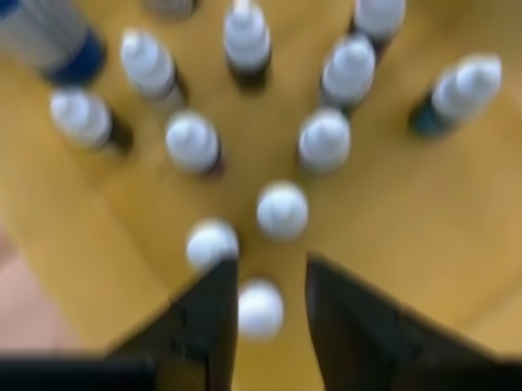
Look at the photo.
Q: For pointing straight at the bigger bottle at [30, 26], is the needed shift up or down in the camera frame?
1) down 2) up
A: 2) up
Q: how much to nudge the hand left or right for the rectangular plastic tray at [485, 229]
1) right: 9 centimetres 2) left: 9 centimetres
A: 1) right: 9 centimetres
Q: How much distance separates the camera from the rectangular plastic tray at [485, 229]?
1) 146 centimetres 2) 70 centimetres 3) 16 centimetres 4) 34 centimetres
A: 3) 16 centimetres
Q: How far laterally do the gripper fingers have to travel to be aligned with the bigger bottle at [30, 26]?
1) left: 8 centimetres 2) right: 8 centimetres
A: 1) left: 8 centimetres
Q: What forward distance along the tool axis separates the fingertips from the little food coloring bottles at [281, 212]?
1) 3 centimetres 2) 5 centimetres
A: 1) 3 centimetres
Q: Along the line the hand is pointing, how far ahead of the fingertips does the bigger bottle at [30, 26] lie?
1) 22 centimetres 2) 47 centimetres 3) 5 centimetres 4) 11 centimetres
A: 3) 5 centimetres
